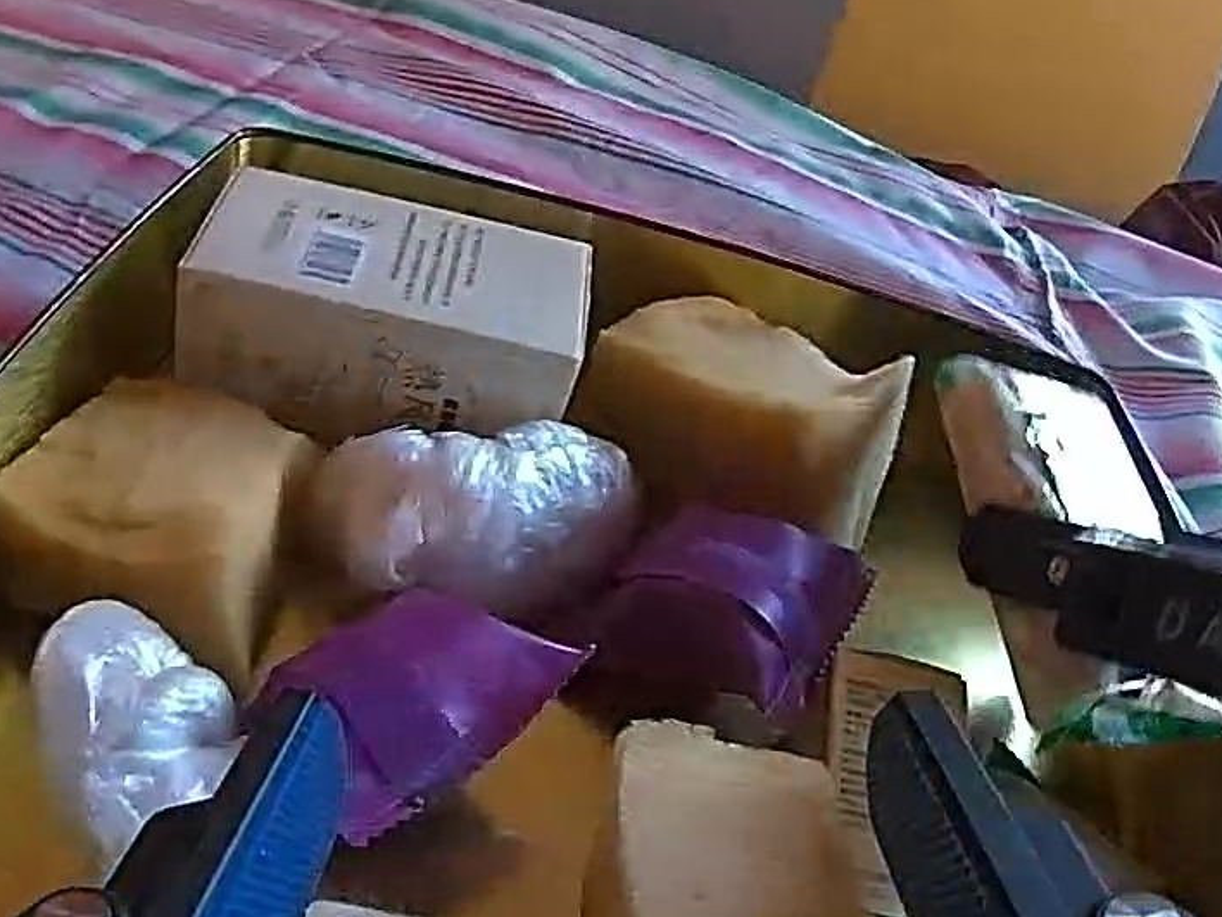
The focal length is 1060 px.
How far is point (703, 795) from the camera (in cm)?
14.4
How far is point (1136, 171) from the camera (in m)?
0.943
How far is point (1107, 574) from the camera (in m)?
0.151
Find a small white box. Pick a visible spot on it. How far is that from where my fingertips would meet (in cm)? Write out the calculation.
Where the fingertips would meet: pixel (600, 698), depth ≈ 13.1 cm
Small white box: pixel (344, 313), depth ≈ 23.2 cm
Ahead = object depth - fingertip depth = 23.2 - 13.1 = 10.1 cm
Right of the fingertips ≈ -5.8 cm
Down from the fingertips ≈ -5.9 cm
Total distance = sqrt(ahead^2 + right^2 + down^2) = sqrt(10.1^2 + (-5.8)^2 + (-5.9)^2) = 13.1 cm
